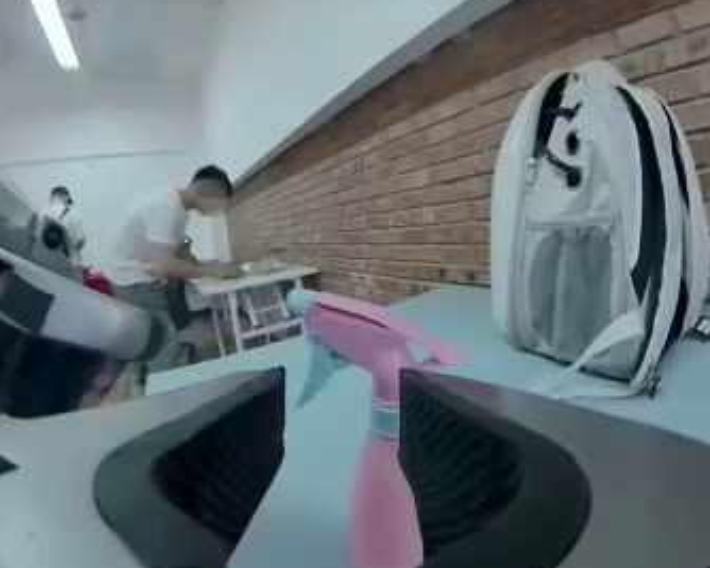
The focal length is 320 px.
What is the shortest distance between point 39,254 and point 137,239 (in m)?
1.440

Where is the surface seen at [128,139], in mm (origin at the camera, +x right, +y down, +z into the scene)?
(-2710, -1621, 3042)

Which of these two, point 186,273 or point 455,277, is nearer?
point 455,277

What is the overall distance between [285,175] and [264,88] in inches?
21.01

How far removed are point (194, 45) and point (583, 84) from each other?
3793 millimetres

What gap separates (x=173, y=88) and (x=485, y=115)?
13.358 feet

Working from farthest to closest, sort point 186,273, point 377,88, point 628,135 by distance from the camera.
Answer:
point 186,273 > point 377,88 > point 628,135

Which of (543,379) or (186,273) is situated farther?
(186,273)

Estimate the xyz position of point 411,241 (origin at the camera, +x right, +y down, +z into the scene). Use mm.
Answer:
(190, -139, 1063)

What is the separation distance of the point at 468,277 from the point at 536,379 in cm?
51.9

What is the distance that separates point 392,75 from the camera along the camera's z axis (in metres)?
0.897

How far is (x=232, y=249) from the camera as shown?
368.6 centimetres

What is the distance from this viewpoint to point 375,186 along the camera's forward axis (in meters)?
1.154

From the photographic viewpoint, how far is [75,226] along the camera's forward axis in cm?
215.2

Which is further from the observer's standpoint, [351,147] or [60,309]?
[351,147]

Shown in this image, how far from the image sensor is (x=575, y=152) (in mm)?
318

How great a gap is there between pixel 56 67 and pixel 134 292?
3.668 m

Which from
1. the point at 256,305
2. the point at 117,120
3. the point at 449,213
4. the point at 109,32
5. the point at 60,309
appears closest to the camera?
the point at 60,309

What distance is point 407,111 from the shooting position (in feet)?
3.018

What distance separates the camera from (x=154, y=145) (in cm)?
320.9

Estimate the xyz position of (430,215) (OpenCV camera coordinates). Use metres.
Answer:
(0.234, -0.205, 0.961)

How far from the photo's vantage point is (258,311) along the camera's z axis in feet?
5.572

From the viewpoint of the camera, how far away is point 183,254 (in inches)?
58.26
